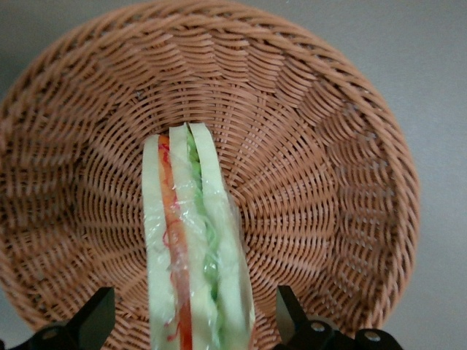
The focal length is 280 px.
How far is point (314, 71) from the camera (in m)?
0.177
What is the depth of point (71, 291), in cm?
22.6
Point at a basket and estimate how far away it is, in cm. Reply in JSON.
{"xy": [327, 146], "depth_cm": 21.2}
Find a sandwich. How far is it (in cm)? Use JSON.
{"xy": [191, 240], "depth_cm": 14.8}
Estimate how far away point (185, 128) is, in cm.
18.1
